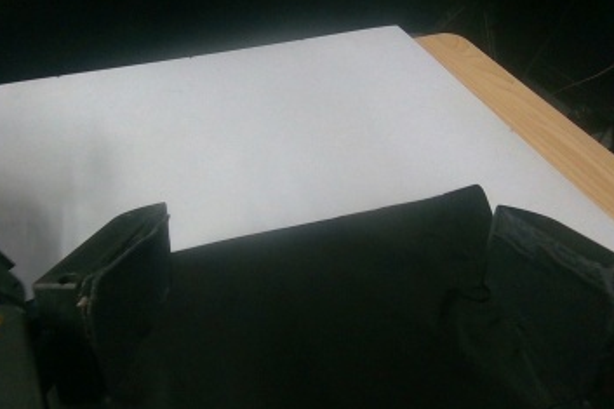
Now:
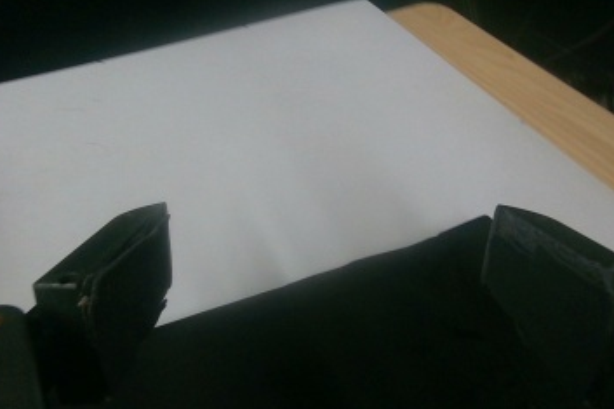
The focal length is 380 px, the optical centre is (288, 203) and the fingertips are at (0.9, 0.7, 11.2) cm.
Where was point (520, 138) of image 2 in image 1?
[508, 142]
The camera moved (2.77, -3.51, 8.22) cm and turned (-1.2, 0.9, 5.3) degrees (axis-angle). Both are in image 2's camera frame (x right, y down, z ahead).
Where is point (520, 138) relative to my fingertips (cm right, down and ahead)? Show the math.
Same point in image 1: (508, 142)
Lens distortion: small
Without the rotation = (508, 142) rotated by (1.2, -0.9, -5.3) degrees = (494, 115)
Disparity in x = 494 - 520 = -26 px
Pixels from centre = 494 - 288 = 206 px
Depth = (focal length * move right - pixels from centre * move ahead) / disparity = (380 * 2.77 - 206 * 8.22) / (-26) = (1052.6 - 1693.32) / (-26) = -640.72 / (-26) = 24.6 cm
Right of the camera ~ 15.2 cm
Down from the camera ~ -4.2 cm
From the fingertips = (right, down, depth) - fingertips = (15.2, -4.2, 24.6) - (0.9, 0.7, 11.2) = (14.3, -4.9, 13.4) cm
Between the fingers? no
